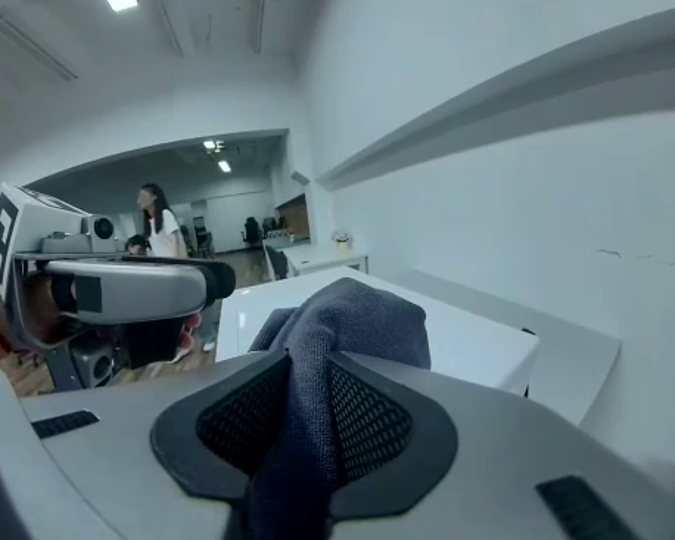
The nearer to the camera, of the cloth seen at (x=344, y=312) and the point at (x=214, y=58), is the cloth seen at (x=344, y=312).
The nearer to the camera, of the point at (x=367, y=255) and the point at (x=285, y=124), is the point at (x=367, y=255).
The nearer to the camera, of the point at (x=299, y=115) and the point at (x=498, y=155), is the point at (x=498, y=155).
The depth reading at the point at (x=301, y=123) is 2.17 meters.
